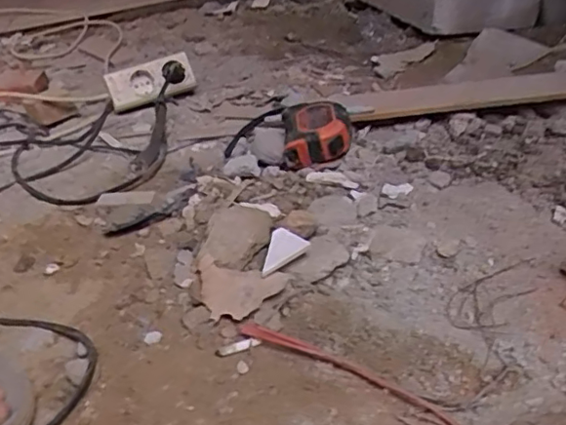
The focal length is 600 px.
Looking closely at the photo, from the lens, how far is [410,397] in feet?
1.413

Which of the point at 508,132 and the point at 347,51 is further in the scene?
the point at 347,51

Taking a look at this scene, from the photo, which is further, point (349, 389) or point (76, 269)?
point (76, 269)

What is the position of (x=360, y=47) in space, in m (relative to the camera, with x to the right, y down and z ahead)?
(0.139, -0.297, 1.083)

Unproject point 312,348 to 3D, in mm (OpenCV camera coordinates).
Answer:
(23, 107, 475)

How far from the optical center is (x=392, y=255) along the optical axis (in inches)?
22.16

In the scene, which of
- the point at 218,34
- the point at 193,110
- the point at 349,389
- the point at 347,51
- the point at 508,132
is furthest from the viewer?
the point at 218,34

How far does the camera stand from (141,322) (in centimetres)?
53.5

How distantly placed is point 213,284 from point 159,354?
8.1 cm

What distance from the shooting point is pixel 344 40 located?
45.19 inches

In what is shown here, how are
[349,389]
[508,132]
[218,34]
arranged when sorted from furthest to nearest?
[218,34] → [508,132] → [349,389]

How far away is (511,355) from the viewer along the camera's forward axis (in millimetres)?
459

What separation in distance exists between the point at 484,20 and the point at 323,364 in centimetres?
82.0

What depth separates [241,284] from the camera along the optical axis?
533 millimetres

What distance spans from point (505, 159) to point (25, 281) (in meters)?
0.542

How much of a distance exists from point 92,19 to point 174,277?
106.7cm

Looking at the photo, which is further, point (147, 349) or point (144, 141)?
point (144, 141)

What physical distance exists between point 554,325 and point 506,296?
4.4 centimetres

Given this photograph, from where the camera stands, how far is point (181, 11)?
1.411m

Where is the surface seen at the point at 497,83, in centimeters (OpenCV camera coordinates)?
(28.5, -17.2, 80.3)

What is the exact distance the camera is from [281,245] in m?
0.558

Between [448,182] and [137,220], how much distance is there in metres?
0.349

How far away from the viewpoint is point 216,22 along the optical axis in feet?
4.526
